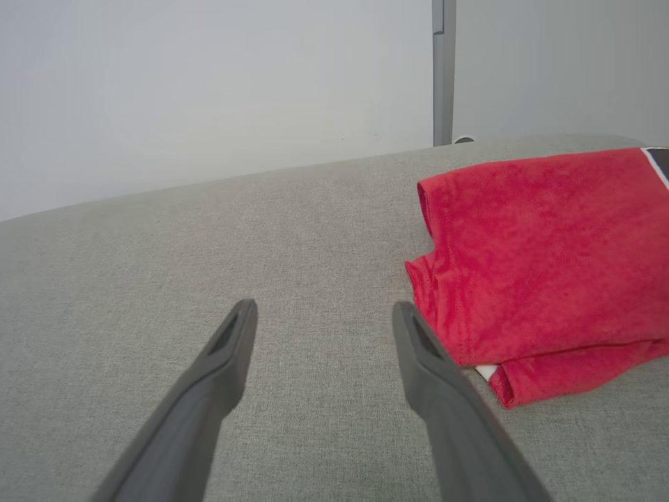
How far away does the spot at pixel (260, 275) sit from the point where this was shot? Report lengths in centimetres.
about 29.8 centimetres
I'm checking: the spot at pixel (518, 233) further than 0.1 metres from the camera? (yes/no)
yes
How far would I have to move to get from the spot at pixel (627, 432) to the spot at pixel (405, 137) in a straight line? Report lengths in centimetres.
about 57.0 centimetres
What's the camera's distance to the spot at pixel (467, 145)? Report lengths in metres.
about 0.434 metres
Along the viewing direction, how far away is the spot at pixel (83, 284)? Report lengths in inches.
about 13.4 inches
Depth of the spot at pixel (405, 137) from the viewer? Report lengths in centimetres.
about 65.5 centimetres
